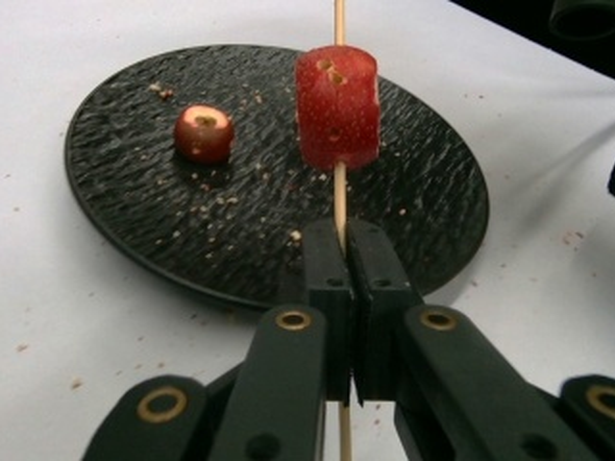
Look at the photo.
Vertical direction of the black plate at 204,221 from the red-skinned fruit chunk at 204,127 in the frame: down
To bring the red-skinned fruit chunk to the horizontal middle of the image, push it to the right.
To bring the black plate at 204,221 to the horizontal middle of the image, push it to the right.
